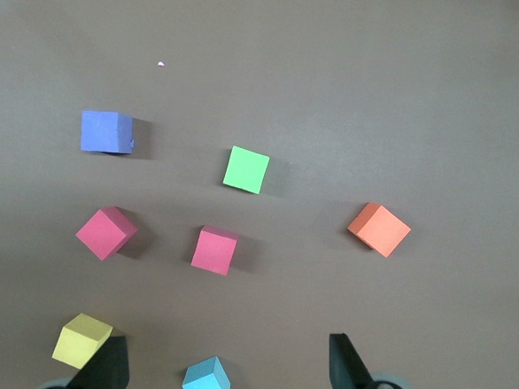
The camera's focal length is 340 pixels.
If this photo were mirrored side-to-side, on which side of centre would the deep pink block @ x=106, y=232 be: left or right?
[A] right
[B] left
[A]

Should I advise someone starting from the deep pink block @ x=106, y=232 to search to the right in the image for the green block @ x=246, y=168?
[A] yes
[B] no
[A]

